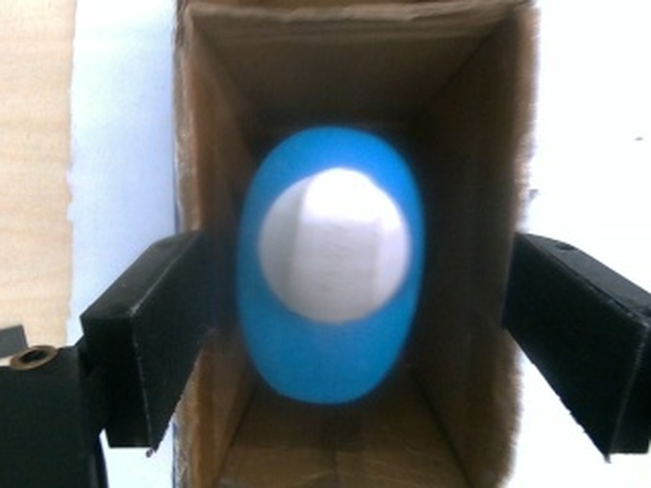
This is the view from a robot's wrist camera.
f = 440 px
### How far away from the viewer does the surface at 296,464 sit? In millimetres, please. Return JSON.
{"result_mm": 166}

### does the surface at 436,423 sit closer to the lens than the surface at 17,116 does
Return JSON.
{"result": true}

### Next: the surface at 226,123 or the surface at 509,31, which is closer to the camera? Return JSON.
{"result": "surface at 509,31"}

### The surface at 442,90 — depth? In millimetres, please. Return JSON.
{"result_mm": 191}

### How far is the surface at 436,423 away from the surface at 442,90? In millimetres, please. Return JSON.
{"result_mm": 142}

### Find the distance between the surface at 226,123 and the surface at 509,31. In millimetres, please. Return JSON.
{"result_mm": 98}

